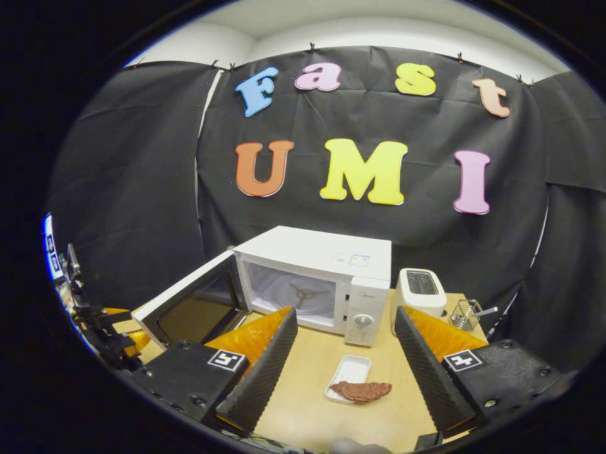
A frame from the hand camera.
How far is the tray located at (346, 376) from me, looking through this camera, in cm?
The depth of the tray located at (346, 376) is 32.9 centimeters.

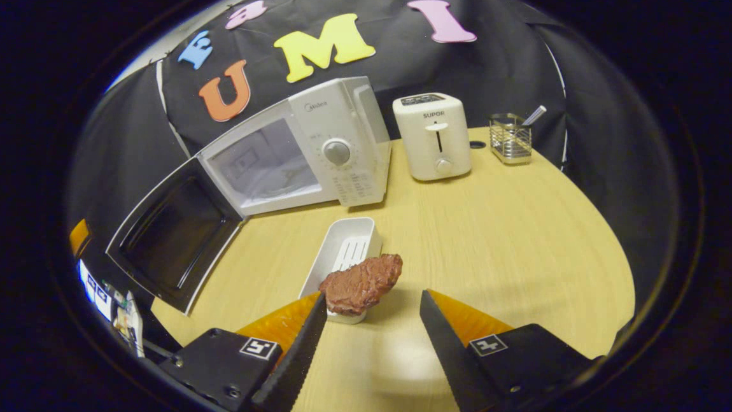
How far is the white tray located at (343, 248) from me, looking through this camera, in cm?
The depth of the white tray located at (343, 248) is 29.4 centimeters.

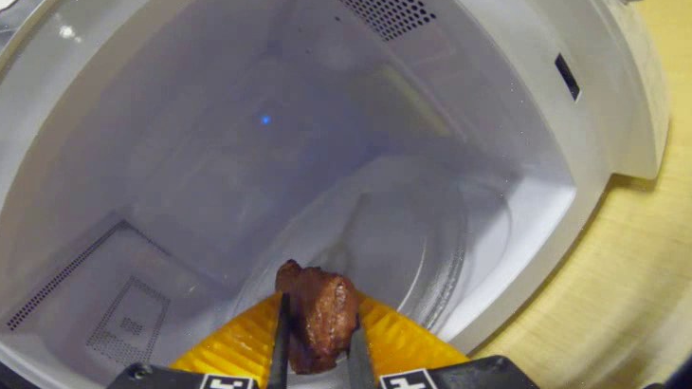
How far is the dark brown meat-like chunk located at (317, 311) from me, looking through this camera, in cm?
The depth of the dark brown meat-like chunk located at (317, 311) is 10.6 centimeters.

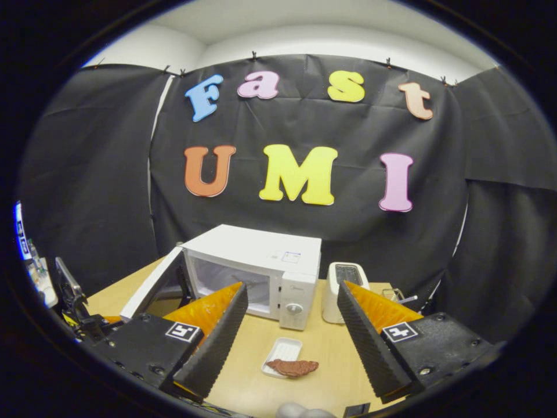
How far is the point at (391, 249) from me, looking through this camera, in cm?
The depth of the point at (391, 249) is 75.9 centimeters.

